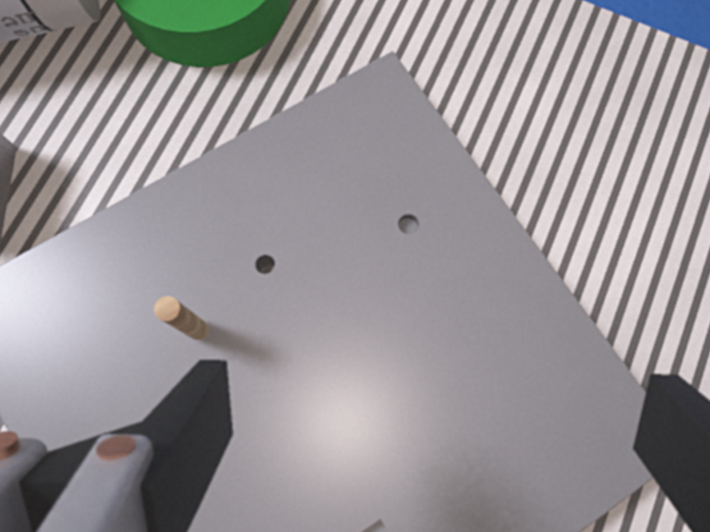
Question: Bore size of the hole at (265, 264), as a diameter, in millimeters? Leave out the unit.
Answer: 7

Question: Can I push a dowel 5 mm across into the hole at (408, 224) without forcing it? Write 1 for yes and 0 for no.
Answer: 1

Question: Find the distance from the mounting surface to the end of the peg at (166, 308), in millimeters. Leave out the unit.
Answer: 31

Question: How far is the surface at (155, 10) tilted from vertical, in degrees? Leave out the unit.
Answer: 90

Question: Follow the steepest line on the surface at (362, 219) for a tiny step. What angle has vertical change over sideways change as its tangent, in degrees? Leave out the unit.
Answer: 0

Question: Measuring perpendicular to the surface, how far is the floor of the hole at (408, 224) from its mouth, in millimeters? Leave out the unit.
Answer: 4

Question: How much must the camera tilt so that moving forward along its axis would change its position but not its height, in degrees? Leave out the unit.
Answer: 73

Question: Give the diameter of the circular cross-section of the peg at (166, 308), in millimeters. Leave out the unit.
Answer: 7

